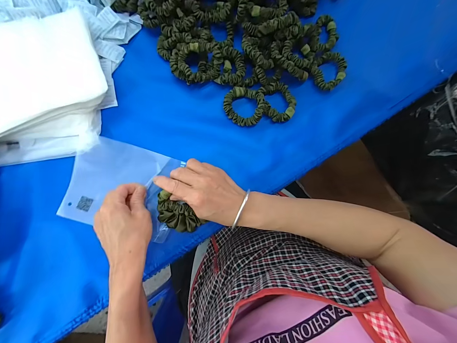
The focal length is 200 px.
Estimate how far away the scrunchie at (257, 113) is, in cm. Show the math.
Edges: (223, 106), (265, 106)
Real size: about 7.1 cm
Size in pixels = 265 - 223 = 42 px
Distance = focal length * real size / size in pixels = 200 * 7.1 / 42 = 33.8 cm
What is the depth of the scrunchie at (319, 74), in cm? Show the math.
Edges: (329, 51), (329, 90)
Real size: about 7.0 cm
Size in pixels = 90 - 51 = 39 px
Distance = focal length * real size / size in pixels = 200 * 7.0 / 39 = 35.9 cm
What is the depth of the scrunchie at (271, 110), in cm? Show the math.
Edges: (276, 82), (276, 122)
Real size: about 6.8 cm
Size in pixels = 122 - 82 = 40 px
Distance = focal length * real size / size in pixels = 200 * 6.8 / 40 = 34.0 cm
